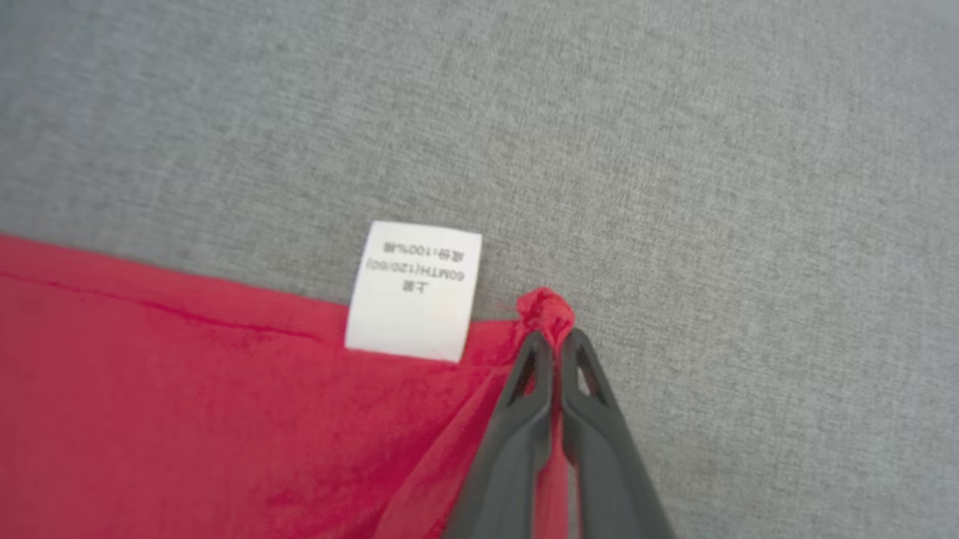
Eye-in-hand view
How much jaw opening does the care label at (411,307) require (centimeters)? Somewhere near 2.7 centimeters.
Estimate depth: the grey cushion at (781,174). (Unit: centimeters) Maybe 13.6 centimeters.
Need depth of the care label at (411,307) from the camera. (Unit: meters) About 0.099 meters.
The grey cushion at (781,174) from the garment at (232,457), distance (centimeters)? About 17.0 centimeters.
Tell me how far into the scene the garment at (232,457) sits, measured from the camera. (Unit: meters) 0.090 meters from the camera.
